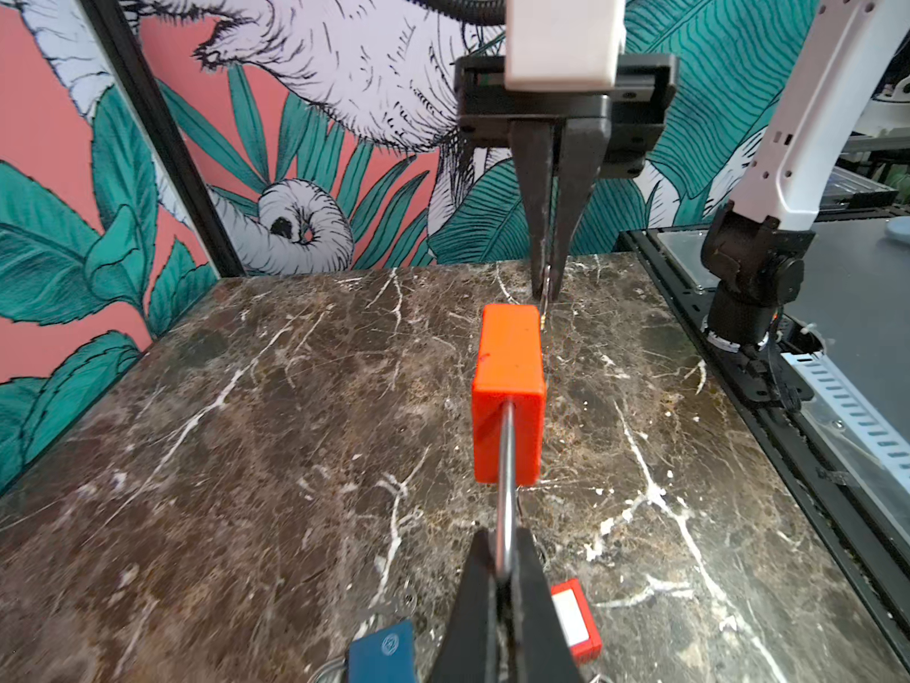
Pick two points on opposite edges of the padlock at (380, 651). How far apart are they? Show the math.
Real size: about 4.1 cm
Edge pixels: (348, 651), (413, 651)
Size in pixels = 413 - 348 = 65 px
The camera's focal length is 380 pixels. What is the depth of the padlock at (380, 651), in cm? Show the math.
Distance from the camera = focal length * real size / size in pixels = 380 * 4.1 / 65 = 24.0 cm
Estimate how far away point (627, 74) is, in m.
0.174
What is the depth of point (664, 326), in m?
0.500
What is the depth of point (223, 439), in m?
0.392
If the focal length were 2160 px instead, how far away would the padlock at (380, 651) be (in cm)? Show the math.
Distance from the camera = focal length * real size / size in pixels = 2160 * 4.1 / 65 = 136.2 cm
